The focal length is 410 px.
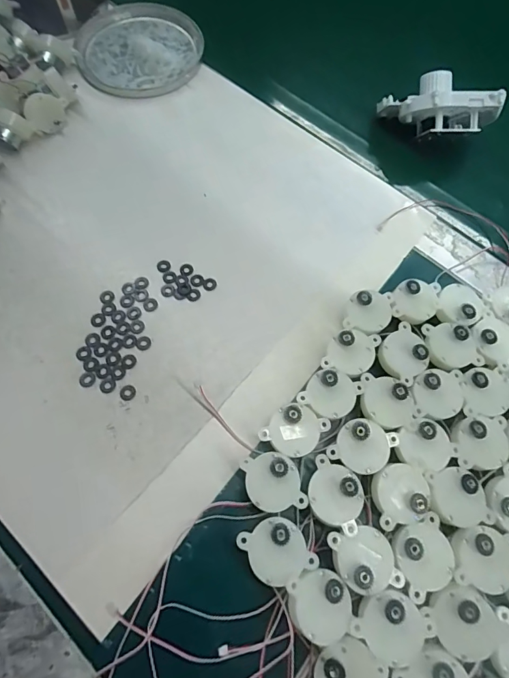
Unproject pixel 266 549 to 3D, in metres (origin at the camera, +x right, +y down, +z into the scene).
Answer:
(0.007, 0.113, 0.250)

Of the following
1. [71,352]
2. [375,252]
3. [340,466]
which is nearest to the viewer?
[340,466]

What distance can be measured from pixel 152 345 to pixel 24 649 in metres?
0.225

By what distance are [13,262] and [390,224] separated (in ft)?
1.028

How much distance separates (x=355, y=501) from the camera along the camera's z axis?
256mm

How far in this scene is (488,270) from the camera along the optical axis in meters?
0.337

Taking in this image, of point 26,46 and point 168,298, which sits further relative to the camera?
point 26,46

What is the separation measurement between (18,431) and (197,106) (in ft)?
1.049

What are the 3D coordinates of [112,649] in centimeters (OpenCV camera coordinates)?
(-7.8, 16.7, 25.9)

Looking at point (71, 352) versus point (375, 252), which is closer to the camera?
point (71, 352)

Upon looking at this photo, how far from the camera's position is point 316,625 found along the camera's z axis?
9.42 inches

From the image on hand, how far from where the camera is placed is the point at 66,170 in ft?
1.188

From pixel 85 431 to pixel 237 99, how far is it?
32.7 cm

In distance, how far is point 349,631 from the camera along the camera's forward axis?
24.2 cm

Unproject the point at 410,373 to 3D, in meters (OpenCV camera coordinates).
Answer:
(0.105, 0.020, 0.283)

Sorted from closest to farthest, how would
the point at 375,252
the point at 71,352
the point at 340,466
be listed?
the point at 340,466 < the point at 71,352 < the point at 375,252

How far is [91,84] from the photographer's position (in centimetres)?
37.3

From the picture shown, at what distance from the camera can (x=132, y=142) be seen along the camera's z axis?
373mm

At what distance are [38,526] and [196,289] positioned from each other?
7.09 inches

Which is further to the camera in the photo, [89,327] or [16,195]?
[16,195]

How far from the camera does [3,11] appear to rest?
336 mm

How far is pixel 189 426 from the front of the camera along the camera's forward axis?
0.291 metres

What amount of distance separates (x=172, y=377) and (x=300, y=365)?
9.2 cm
